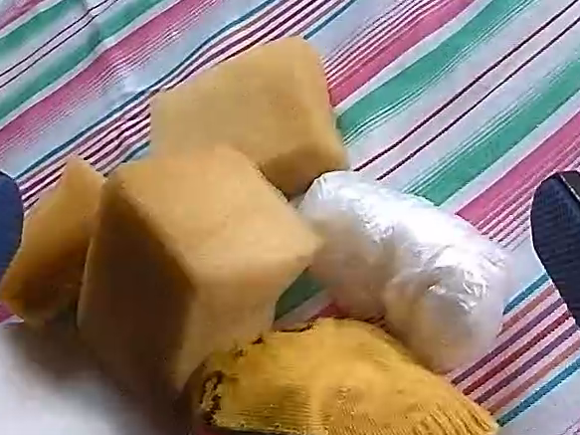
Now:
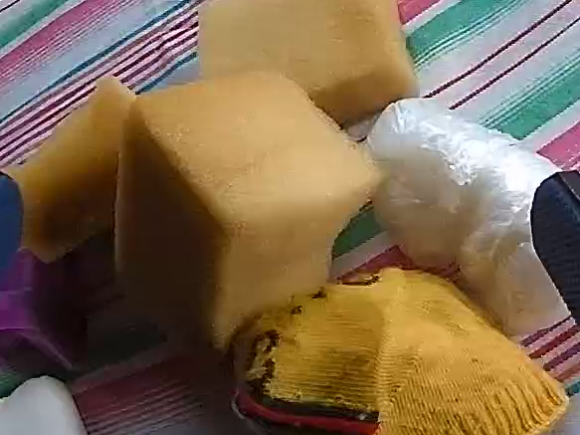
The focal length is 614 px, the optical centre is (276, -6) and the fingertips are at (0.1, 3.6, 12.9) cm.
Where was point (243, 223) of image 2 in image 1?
[209, 279]
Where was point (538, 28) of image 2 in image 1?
[455, 102]
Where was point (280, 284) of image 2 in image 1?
[231, 333]
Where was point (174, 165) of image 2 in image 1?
[150, 229]
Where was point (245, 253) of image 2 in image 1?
[207, 306]
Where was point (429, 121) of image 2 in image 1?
[348, 188]
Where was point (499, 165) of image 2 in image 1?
[410, 222]
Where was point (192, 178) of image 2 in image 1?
[167, 240]
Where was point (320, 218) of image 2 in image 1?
[273, 273]
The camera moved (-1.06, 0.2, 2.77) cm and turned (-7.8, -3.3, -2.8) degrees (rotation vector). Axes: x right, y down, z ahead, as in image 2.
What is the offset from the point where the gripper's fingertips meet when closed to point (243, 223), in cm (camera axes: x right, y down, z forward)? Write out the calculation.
Match in image 1: (209, 279)
Lens distortion: too large to triangulate
Depth: about 12.5 cm
Right of the camera: about -0.7 cm
Down from the camera: about 4.9 cm
Offset = (right, down, depth) - fingertips = (-0.7, 4.9, 12.5) - (0.1, 3.6, 12.9) = (-0.8, 1.3, -0.4) cm
If I closed now, would that point be between the fingertips? maybe
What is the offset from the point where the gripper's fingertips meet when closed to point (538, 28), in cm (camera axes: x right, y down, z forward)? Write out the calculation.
Match in image 1: (455, 102)
Lens distortion: too large to triangulate
Depth: about 20.4 cm
Right of the camera: about 9.3 cm
Down from the camera: about 1.2 cm
Offset = (right, down, depth) - fingertips = (9.3, 1.2, 20.4) - (0.1, 3.6, 12.9) = (9.2, -2.4, 7.5) cm
If I closed now, would that point be between the fingertips? no
